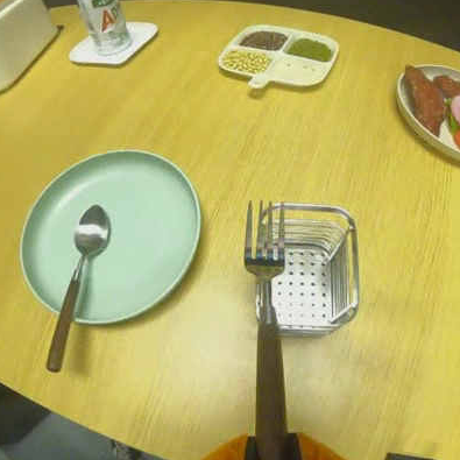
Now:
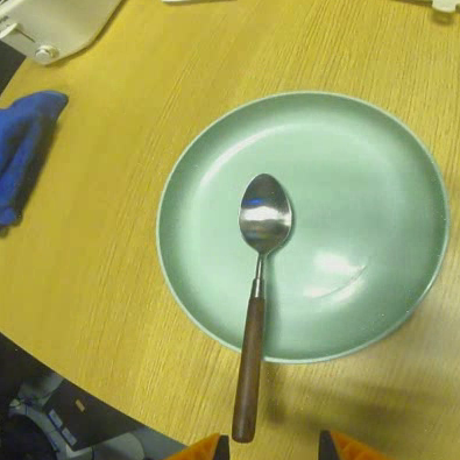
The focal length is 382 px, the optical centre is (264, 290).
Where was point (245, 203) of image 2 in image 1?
[81, 222]
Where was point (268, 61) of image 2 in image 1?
[122, 123]
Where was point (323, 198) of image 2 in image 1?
[130, 222]
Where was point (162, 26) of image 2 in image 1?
[64, 80]
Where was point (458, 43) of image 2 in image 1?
[259, 113]
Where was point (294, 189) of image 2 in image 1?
[113, 215]
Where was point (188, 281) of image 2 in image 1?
[36, 270]
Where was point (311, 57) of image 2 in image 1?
[150, 123]
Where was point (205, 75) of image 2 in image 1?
[78, 129]
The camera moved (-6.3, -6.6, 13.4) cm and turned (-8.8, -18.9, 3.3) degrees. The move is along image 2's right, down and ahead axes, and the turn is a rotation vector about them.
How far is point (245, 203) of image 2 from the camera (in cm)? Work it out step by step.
Match in image 1: (81, 222)
Lens distortion: too large to triangulate
Depth ≈ 27.7 cm
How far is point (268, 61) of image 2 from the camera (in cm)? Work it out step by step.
Match in image 1: (122, 123)
Lens distortion: too large to triangulate
Depth ≈ 29.8 cm
